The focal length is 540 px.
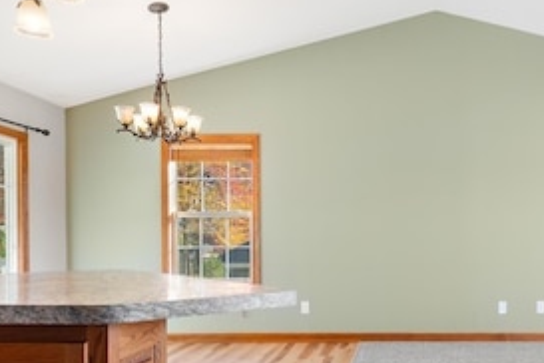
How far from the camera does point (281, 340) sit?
5.31m

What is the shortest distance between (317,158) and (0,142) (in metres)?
2.74

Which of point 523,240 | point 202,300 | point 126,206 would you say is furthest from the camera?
point 126,206

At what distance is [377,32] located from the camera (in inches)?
217

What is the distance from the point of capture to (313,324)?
5306mm

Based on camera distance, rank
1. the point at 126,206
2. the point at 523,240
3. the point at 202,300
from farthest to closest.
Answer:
the point at 126,206, the point at 523,240, the point at 202,300

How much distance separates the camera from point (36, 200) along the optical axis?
5656 mm

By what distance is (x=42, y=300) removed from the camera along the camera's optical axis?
1.30 meters

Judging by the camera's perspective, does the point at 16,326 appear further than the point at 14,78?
No

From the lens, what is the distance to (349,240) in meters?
5.33

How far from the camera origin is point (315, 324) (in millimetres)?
5301

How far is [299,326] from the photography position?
5323mm

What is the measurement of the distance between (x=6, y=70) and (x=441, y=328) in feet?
14.4

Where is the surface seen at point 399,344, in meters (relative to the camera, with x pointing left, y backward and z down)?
(-1.24, -4.94, 1.57)

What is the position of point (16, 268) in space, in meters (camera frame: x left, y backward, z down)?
(2.21, -5.43, 0.82)

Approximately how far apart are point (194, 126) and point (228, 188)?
1342 millimetres

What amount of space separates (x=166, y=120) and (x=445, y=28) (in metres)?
2.91

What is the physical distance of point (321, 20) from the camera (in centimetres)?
513

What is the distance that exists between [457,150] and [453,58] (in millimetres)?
921

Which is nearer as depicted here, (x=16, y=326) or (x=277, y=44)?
(x=16, y=326)

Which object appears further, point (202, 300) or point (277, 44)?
point (277, 44)

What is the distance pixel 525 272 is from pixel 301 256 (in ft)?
7.40

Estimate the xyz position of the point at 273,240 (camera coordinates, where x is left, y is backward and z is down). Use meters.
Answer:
(-0.06, -5.48, 0.60)
